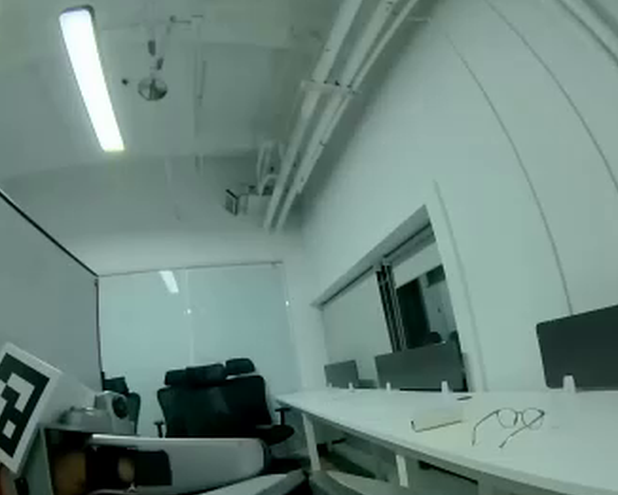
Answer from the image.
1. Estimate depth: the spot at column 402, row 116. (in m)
~1.85m
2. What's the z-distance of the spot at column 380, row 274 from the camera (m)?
~2.35m
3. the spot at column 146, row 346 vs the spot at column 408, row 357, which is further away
the spot at column 146, row 346
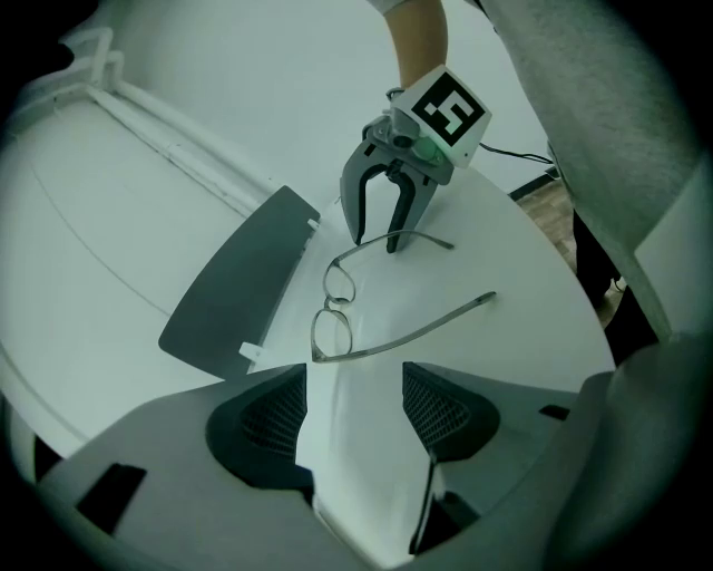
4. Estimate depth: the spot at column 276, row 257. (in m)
~0.57m
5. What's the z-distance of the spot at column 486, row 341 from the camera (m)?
~0.10m
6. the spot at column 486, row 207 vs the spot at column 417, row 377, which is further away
the spot at column 486, row 207
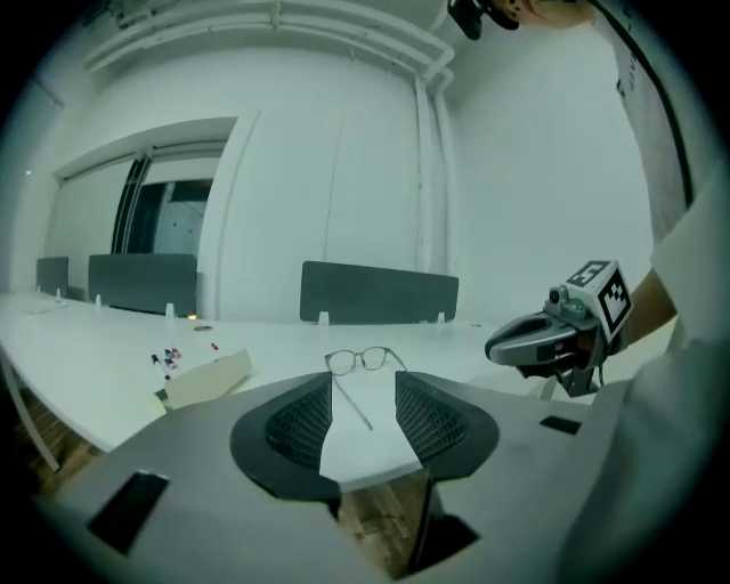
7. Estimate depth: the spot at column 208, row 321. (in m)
~0.54m
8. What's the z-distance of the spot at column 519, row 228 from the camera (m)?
~0.71m
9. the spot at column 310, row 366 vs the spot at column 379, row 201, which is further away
the spot at column 379, row 201
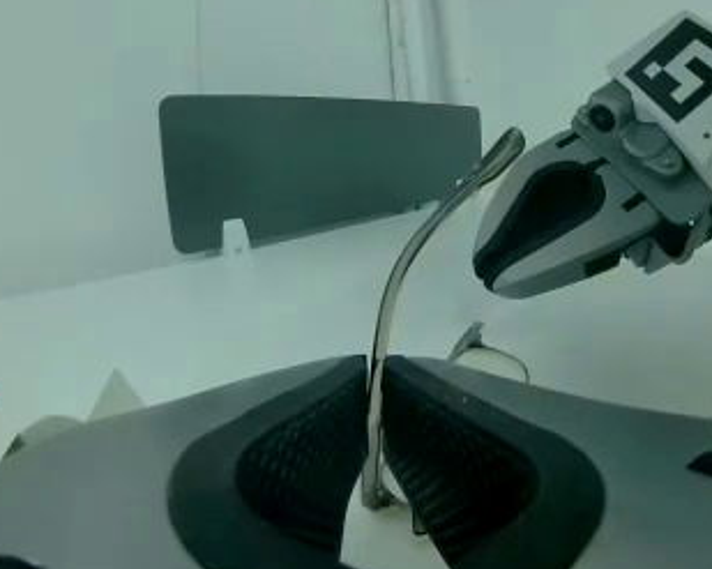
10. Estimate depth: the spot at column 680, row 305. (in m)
~0.25m
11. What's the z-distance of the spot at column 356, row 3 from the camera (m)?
~0.68m
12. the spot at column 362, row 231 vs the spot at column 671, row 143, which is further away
the spot at column 362, row 231
